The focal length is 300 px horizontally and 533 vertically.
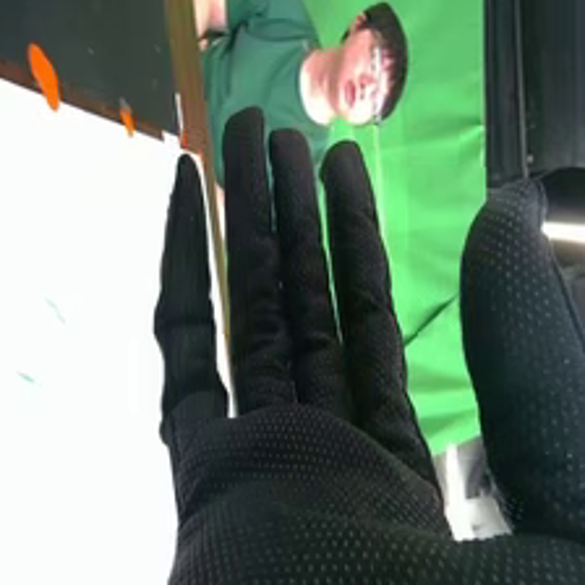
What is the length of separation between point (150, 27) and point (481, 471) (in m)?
2.187

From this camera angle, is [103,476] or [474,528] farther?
[474,528]

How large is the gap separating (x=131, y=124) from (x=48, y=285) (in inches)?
4.88

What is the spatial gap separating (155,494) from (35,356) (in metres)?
0.112

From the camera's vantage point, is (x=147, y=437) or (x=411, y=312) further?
(x=411, y=312)

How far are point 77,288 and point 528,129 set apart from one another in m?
1.877

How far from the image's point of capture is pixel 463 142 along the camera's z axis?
970 mm

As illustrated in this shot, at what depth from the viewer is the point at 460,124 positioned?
0.967 metres

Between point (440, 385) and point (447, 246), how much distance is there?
28.6cm

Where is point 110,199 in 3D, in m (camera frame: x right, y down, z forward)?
(-0.137, -0.038, 0.218)

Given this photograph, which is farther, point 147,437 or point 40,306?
point 147,437

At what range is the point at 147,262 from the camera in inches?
10.04

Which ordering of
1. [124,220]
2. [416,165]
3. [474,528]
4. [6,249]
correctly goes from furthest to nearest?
[474,528]
[416,165]
[124,220]
[6,249]

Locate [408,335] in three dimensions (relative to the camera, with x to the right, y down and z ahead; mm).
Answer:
(406, 91, 1055)

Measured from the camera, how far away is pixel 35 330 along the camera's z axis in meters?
0.153

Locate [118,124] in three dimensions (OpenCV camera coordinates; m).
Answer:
(-0.143, -0.076, 0.237)

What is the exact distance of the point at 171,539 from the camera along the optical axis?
0.246 meters

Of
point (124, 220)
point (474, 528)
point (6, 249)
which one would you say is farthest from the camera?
point (474, 528)

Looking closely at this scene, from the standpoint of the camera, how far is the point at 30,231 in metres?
0.155

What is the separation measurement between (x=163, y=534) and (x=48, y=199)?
161mm

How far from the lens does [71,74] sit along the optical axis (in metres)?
0.195

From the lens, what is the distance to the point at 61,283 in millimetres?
170

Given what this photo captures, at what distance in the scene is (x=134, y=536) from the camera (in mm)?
209
